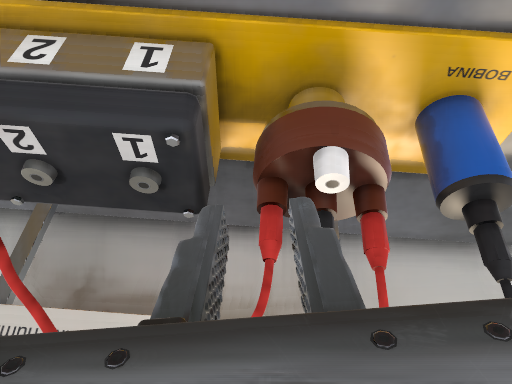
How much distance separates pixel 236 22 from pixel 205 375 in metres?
0.257

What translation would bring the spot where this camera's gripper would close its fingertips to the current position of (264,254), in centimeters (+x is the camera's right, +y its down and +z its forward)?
(0.5, 2.9, 7.7)

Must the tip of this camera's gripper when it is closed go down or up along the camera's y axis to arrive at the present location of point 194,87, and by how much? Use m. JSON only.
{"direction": "up", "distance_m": 0.086}

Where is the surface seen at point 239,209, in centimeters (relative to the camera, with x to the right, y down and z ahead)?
(-2.3, 2.4, 49.4)

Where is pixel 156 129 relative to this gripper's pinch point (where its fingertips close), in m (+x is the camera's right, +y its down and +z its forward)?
(-0.067, -0.054, 0.073)

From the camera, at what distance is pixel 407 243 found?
0.547 m

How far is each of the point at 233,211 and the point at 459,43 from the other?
32.6cm

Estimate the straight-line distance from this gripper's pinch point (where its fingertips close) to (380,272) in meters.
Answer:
0.116

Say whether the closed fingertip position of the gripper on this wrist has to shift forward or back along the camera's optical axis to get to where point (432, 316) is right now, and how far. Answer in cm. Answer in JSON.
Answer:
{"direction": "back", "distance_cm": 9.3}

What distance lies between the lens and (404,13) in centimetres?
26.2

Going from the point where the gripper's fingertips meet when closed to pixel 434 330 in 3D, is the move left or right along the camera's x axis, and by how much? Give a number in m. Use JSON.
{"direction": "right", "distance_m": 0.032}

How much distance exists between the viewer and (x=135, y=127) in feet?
0.775

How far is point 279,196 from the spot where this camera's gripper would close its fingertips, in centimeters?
9.8

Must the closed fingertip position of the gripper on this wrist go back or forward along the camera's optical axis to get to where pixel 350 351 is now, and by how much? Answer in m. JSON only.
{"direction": "back", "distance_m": 0.099}

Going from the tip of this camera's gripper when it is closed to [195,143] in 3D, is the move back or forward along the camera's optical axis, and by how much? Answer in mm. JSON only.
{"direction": "forward", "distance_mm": 89}

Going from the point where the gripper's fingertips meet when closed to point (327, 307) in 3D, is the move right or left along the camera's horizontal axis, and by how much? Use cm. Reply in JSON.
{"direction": "right", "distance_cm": 1.7}

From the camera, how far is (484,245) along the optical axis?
25.0cm

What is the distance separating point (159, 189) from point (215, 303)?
18.9 centimetres

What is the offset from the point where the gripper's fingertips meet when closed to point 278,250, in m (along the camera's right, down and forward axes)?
(0.014, 0.027, 0.080)

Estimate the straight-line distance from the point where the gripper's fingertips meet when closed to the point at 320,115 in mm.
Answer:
116
